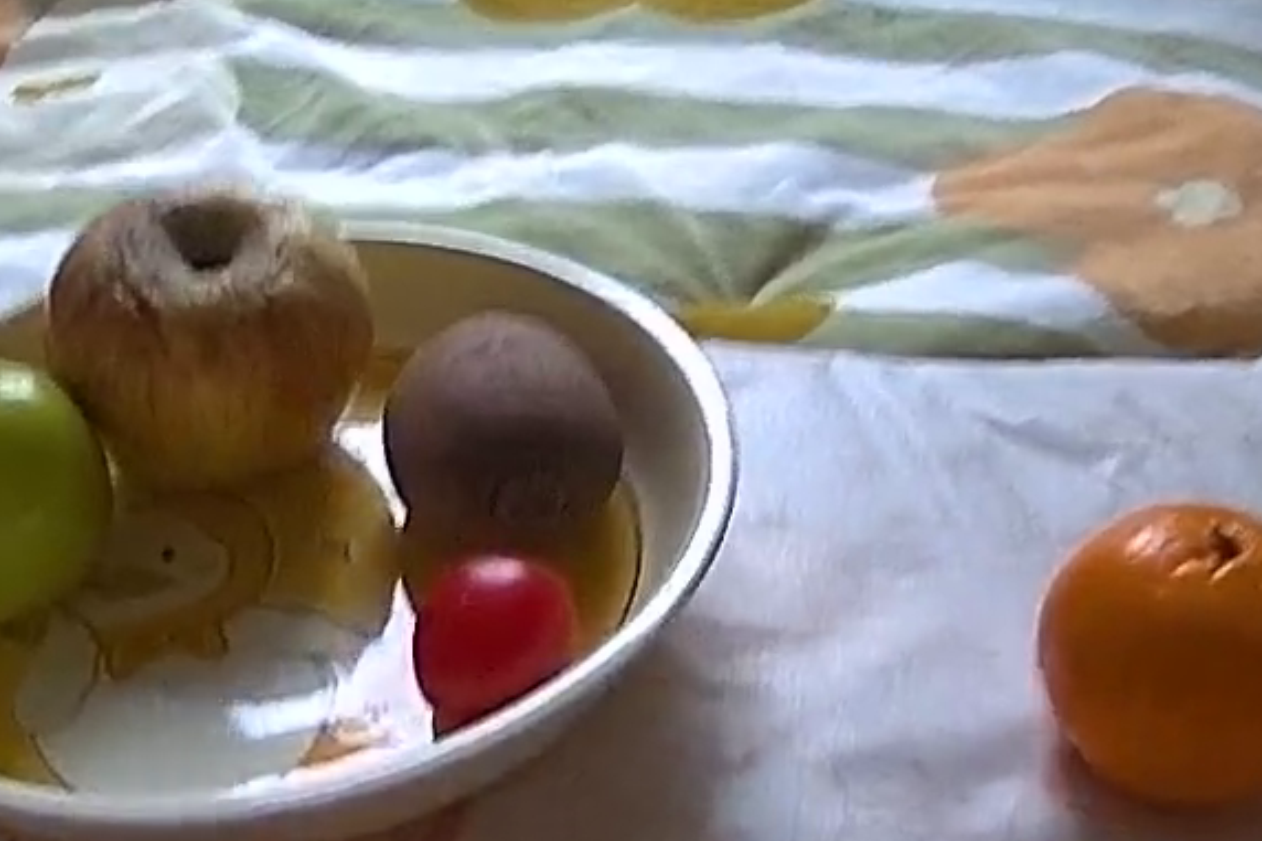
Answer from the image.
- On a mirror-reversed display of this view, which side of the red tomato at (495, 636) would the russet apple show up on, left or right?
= right
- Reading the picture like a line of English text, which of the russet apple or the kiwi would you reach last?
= the kiwi
